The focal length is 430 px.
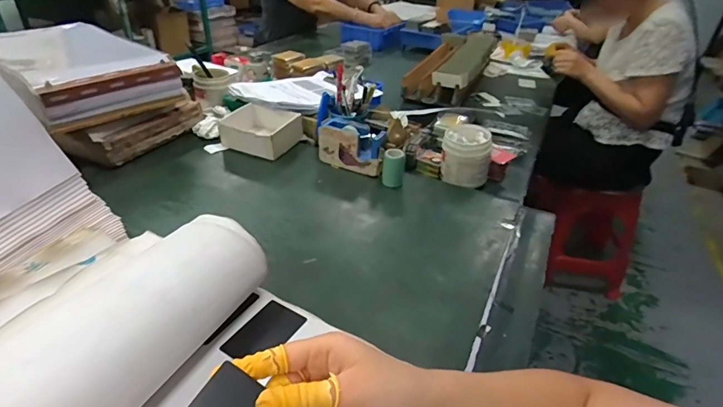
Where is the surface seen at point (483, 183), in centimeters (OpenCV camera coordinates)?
(24.7, -4.0, 86.8)

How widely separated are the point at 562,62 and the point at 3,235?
4.327 feet

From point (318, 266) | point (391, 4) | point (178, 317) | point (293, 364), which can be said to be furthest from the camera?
point (391, 4)

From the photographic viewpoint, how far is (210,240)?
1.489ft

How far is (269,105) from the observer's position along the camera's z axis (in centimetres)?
91.2

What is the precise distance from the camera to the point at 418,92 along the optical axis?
120.3cm

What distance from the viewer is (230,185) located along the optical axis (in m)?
0.790

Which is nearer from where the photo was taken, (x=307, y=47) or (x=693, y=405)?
(x=693, y=405)

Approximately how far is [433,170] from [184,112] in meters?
0.548

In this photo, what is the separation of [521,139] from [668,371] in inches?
41.19

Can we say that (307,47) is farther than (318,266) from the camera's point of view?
Yes

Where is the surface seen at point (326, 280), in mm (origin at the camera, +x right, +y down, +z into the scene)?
(-48, 106, 595)

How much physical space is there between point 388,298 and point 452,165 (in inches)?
14.47

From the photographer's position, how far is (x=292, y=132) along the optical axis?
0.907 metres

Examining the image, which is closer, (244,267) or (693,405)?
(244,267)

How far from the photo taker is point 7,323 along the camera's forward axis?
0.480 m

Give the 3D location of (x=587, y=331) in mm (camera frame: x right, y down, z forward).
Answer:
(799, 452, 1514)

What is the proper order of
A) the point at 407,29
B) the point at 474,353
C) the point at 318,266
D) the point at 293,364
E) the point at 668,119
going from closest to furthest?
the point at 293,364, the point at 474,353, the point at 318,266, the point at 668,119, the point at 407,29

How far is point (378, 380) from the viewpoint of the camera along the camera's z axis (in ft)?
0.980

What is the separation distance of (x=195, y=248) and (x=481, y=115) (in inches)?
32.21

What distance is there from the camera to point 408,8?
2.441 meters

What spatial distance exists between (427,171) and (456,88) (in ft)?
1.186

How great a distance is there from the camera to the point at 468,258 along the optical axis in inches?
25.74
